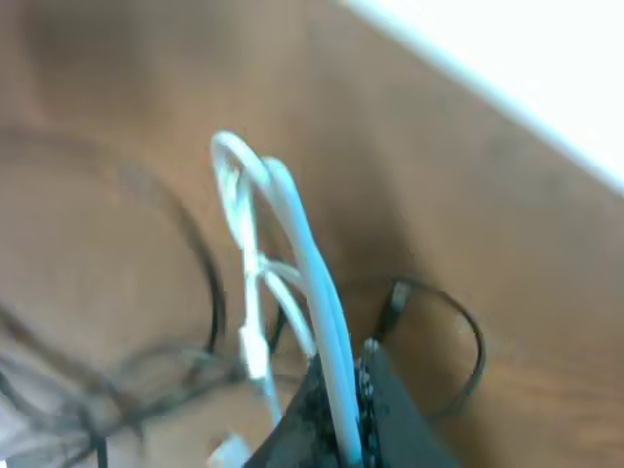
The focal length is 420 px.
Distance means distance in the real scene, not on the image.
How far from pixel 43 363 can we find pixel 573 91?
565 millimetres

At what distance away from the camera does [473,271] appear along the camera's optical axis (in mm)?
414

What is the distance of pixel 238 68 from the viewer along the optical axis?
41.1 centimetres

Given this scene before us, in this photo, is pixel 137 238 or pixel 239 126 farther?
pixel 239 126

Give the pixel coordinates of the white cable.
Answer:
(290, 234)

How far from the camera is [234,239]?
1.146ft

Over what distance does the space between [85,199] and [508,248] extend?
15.73 inches

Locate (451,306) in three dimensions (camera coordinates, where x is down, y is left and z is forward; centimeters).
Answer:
(6.9, -13.3, 39.1)

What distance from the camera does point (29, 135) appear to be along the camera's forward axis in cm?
32.9

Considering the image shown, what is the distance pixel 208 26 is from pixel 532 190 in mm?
399

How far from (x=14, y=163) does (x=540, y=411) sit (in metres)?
0.486

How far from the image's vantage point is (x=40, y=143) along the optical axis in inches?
12.98

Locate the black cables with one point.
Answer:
[215, 289]

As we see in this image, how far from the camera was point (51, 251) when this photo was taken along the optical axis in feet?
1.003

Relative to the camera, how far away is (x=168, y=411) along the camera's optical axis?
292mm

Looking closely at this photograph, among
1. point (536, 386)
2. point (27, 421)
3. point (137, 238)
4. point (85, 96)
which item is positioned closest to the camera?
point (27, 421)

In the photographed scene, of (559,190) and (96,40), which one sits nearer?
(96,40)

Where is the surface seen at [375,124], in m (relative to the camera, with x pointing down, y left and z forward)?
(-0.116, -0.067, 0.442)

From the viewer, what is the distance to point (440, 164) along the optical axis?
0.451 meters
